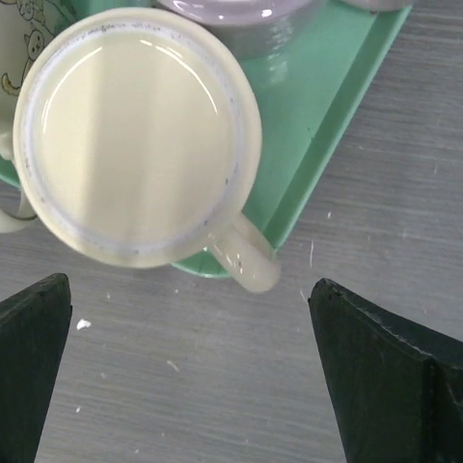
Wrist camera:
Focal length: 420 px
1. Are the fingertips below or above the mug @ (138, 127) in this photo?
In the photo, the fingertips are below the mug @ (138, 127).
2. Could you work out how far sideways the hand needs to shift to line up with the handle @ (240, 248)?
Probably 2.1 centimetres right.
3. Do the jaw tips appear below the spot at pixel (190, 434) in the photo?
No.
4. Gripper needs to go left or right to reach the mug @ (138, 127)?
Left, I think.
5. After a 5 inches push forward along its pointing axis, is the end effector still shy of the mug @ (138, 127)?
No
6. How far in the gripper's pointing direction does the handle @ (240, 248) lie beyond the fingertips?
2.7 centimetres in the pointing direction.
